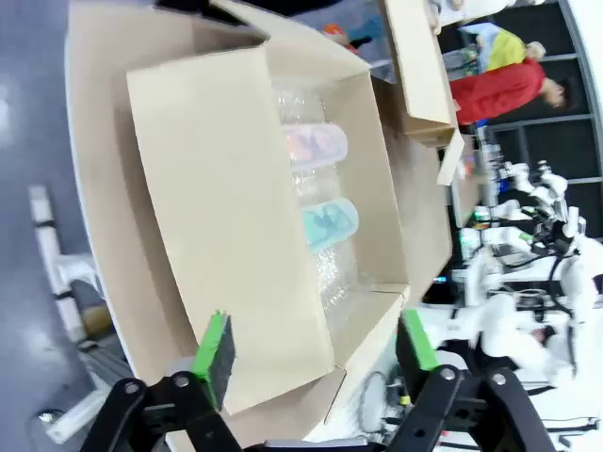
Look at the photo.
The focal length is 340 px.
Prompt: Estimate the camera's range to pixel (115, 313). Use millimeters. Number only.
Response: 268

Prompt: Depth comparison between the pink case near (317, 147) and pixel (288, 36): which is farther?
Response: pink case near (317, 147)

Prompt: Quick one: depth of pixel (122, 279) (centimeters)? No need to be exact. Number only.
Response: 28

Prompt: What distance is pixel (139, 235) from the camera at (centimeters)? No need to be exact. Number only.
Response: 29

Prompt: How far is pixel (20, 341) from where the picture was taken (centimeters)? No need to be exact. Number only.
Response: 82

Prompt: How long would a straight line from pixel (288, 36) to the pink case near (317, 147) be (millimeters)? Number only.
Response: 167

